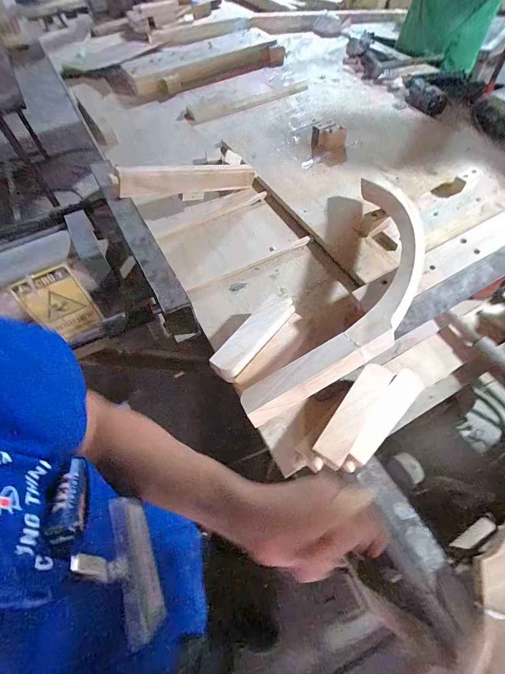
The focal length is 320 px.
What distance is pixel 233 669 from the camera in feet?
1.368

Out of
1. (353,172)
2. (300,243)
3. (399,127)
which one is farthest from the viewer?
(399,127)

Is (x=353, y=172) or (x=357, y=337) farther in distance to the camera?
(x=353, y=172)

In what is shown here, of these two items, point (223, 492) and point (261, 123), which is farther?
point (261, 123)

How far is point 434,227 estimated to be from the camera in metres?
0.716

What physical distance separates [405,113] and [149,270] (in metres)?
0.961

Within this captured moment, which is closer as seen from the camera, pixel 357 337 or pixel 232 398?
pixel 357 337

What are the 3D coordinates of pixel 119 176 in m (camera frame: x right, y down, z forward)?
(-0.265, -0.320, 0.642)

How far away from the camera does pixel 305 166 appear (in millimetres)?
877

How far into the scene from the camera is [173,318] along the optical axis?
23.28 inches

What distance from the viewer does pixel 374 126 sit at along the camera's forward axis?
993 millimetres

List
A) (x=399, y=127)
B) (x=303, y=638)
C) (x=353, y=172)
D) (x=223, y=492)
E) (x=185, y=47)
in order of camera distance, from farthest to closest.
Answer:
(x=185, y=47) → (x=399, y=127) → (x=353, y=172) → (x=303, y=638) → (x=223, y=492)

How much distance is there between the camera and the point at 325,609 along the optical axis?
45.4cm

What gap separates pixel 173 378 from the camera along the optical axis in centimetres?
59.5

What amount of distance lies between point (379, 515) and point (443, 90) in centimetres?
120.3

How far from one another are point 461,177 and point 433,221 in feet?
0.482

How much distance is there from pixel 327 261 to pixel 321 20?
153.1 centimetres

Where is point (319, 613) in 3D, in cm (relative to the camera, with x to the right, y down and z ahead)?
(9.4, 39.0, 45.2)

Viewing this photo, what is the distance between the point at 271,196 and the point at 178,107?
0.602 metres

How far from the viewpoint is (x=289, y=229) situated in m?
0.764

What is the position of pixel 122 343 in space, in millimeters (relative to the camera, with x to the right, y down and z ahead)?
(-234, 11, 579)

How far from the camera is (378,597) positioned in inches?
17.72

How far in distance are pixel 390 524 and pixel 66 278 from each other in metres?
0.687
